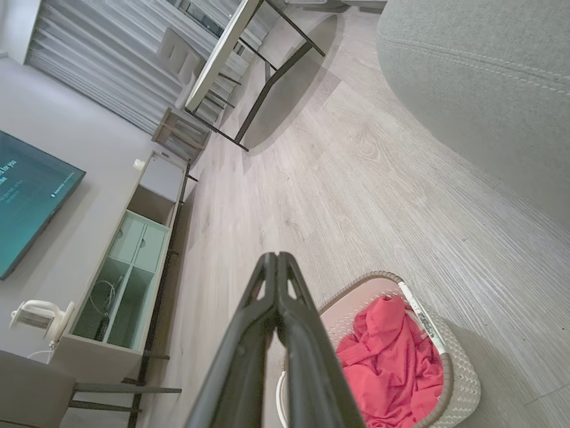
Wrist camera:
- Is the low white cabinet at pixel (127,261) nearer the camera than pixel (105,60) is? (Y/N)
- Y
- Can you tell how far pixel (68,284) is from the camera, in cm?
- 200 cm
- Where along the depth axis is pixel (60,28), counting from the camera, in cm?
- 341 cm
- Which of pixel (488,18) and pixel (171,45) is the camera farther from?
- Pixel (171,45)
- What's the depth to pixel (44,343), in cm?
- 166 cm
